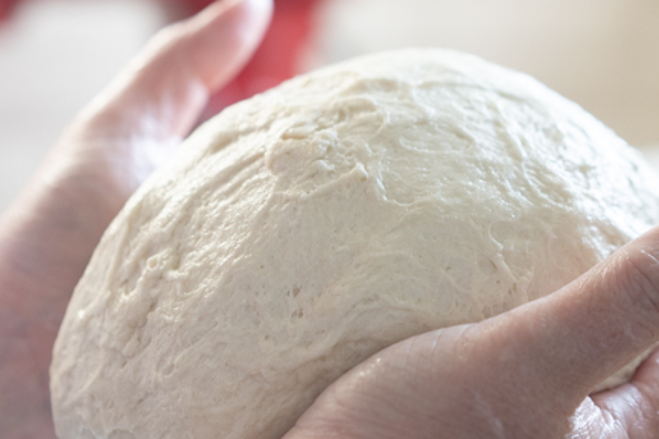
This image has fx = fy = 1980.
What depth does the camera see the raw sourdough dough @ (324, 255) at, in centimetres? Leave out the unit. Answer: 61.3
